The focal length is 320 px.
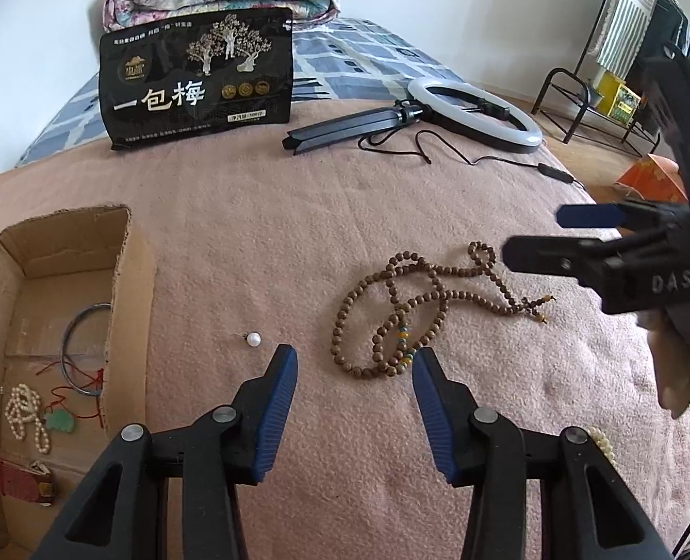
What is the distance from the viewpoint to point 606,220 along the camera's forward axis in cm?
16.2

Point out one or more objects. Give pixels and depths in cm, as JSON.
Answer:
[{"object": "cardboard box", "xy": [134, 278], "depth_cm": 16.5}]

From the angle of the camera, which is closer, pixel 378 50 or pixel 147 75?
pixel 147 75

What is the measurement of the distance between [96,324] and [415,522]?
24.7 cm

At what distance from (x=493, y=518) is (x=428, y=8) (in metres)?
1.767

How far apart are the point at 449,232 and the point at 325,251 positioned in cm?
11.9

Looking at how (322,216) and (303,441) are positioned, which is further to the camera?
(322,216)

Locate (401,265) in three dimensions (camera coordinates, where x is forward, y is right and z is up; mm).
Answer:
(249, 45, 11)

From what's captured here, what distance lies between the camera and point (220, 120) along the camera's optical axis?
317mm

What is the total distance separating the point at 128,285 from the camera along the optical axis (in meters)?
0.153

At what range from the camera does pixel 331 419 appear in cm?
17.6

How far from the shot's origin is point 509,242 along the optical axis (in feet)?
0.466

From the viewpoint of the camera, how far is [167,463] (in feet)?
0.209

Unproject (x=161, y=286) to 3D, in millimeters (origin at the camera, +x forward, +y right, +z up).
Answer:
(210, -138, -6)

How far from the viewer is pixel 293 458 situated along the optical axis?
15.9 cm

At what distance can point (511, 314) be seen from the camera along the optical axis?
0.235m

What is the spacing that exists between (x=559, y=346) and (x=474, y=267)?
0.344ft

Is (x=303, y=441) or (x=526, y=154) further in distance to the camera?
(x=526, y=154)
